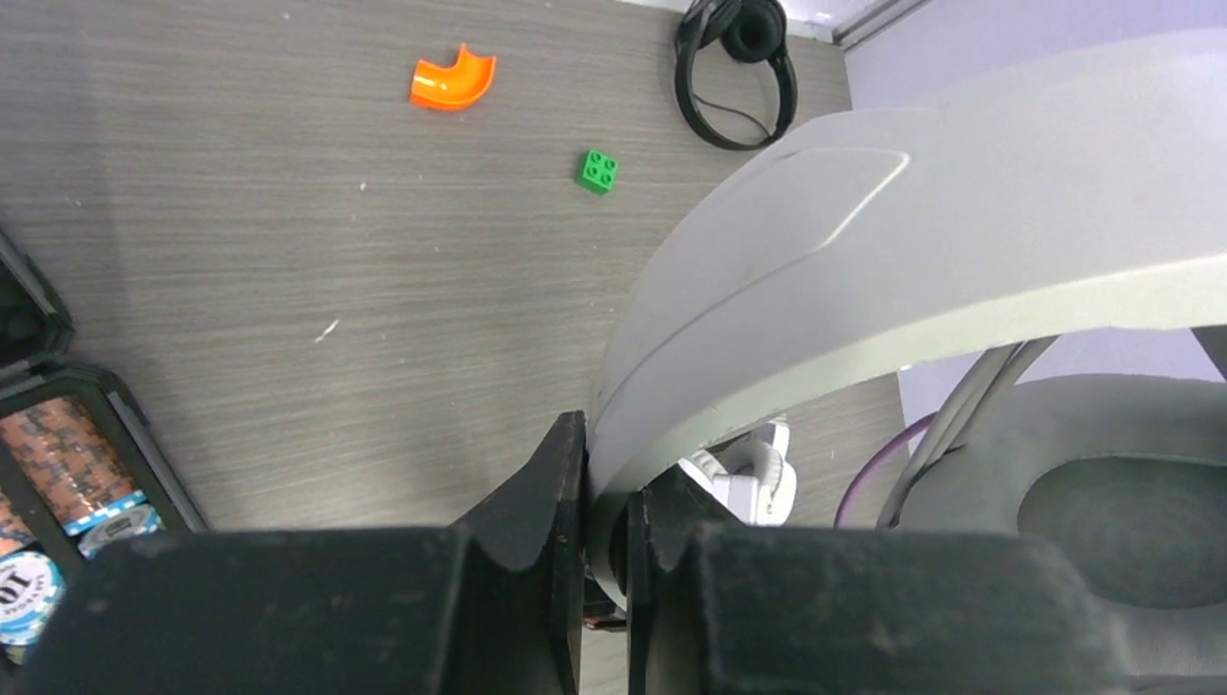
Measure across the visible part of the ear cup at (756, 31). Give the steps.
Actual size: about 6.9 cm
Endpoints: (722, 31), (784, 31)
Size in the image = 784 - 722 = 62 px
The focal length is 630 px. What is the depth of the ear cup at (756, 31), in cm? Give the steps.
Distance = focal length * actual size / size in the image = 630 * 6.9 / 62 = 70.1 cm
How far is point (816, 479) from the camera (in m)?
0.732
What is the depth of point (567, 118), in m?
0.617
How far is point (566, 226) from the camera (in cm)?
60.3
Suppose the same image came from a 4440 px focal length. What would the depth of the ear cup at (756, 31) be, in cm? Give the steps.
Distance = focal length * actual size / size in the image = 4440 * 6.9 / 62 = 494.1 cm
